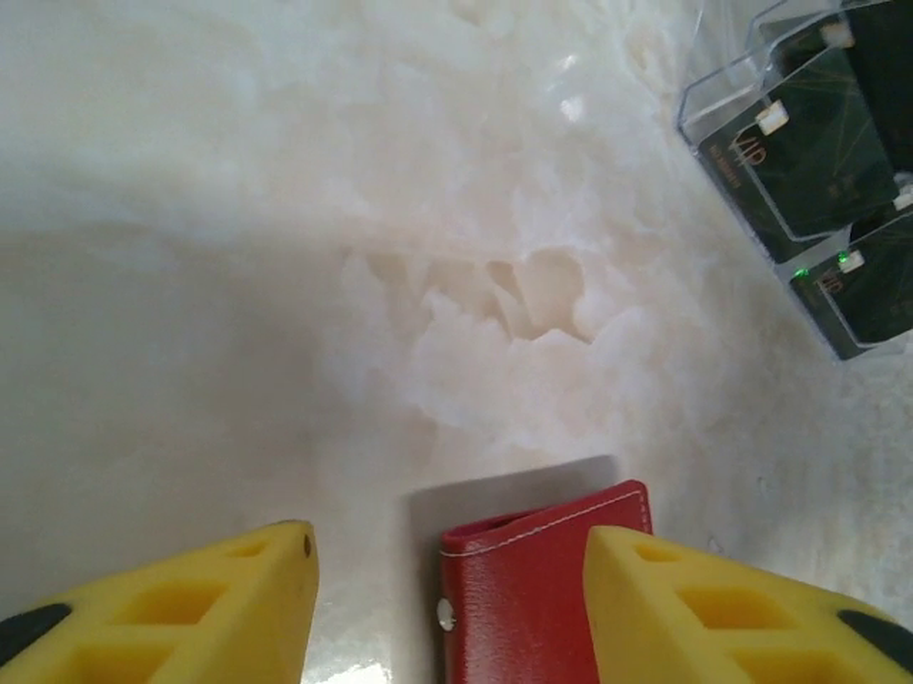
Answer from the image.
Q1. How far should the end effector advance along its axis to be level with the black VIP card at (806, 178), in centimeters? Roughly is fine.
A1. 17 centimeters.

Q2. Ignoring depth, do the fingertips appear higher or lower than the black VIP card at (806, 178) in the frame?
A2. Lower.

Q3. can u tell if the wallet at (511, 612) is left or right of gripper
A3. Right.

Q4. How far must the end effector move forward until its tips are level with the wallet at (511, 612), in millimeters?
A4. 16 millimeters.

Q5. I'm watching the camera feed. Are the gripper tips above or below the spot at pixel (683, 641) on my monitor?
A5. Above.

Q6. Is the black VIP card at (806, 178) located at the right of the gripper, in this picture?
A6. Yes.

